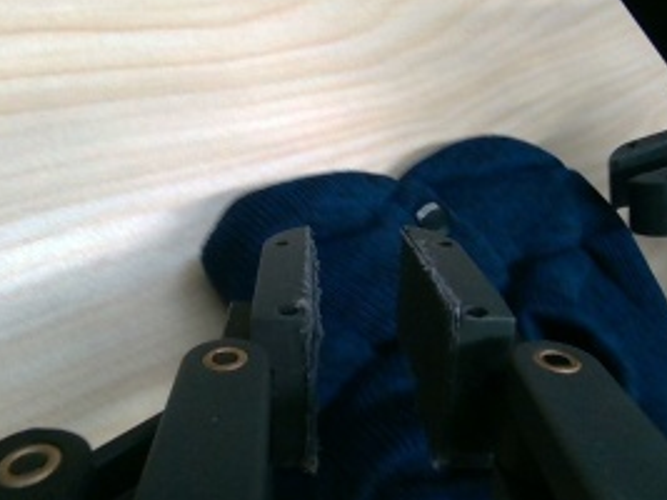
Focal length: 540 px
further back: pixel <413, 336> or pixel <483, 108> = Pixel <483, 108>.
depth order pixel <483, 16> vs pixel <126, 113> - farther = Pixel <483, 16>.
closer one (pixel <78, 328>, pixel <643, 176>) = Pixel <78, 328>.
pixel <538, 303> distance to camera = 7 inches.
